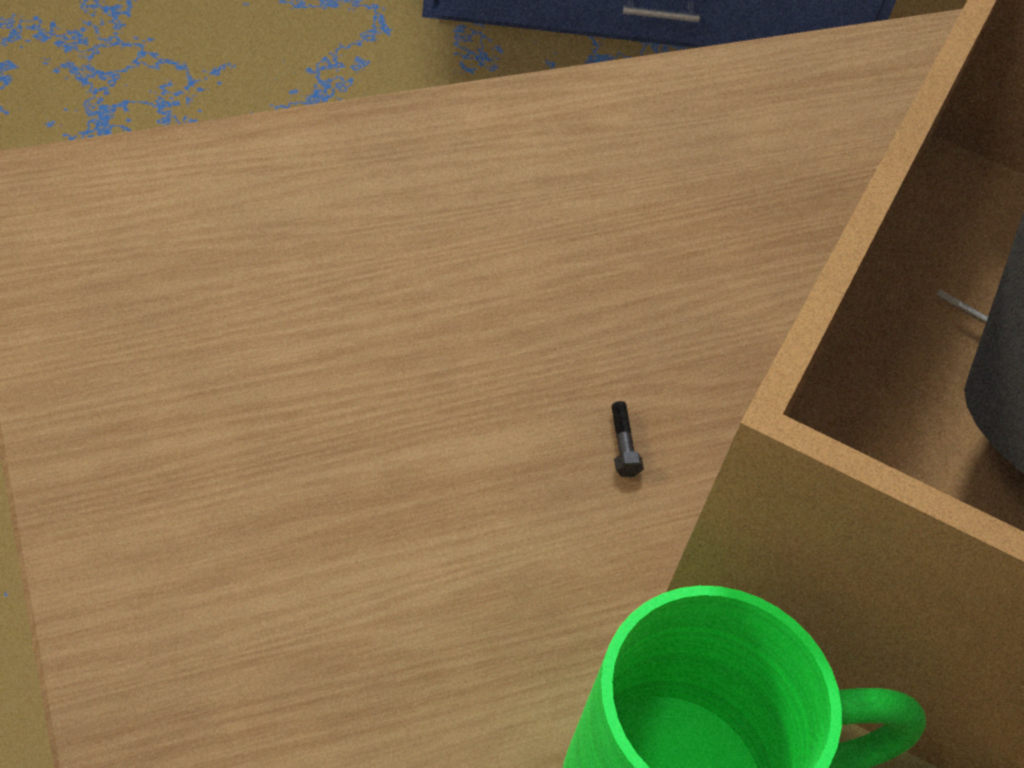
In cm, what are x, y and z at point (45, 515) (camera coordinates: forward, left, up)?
(48.5, 16.0, -4.5)

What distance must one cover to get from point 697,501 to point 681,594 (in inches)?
4.51

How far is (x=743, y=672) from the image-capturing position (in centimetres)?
43.8

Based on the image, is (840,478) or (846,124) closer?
(840,478)

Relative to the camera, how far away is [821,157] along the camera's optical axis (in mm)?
637

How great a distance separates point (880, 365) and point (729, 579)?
15.5cm

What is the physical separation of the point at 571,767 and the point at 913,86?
39.4 centimetres

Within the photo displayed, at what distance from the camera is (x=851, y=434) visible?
1.777ft

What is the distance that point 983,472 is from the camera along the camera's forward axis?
53.9 cm

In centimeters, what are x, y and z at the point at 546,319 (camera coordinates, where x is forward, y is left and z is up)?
(56.2, -1.4, 2.6)

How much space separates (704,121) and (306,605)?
29.9cm

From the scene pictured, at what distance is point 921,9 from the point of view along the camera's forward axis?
217.5cm

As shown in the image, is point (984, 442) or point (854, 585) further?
point (984, 442)

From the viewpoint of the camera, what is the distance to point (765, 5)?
197.8cm

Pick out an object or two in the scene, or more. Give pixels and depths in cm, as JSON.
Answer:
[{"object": "mug", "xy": [729, 693], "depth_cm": 45.1}]

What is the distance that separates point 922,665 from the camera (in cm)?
43.2

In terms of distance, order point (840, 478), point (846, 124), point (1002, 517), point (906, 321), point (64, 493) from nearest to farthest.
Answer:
1. point (840, 478)
2. point (64, 493)
3. point (1002, 517)
4. point (906, 321)
5. point (846, 124)

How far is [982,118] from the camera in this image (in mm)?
630
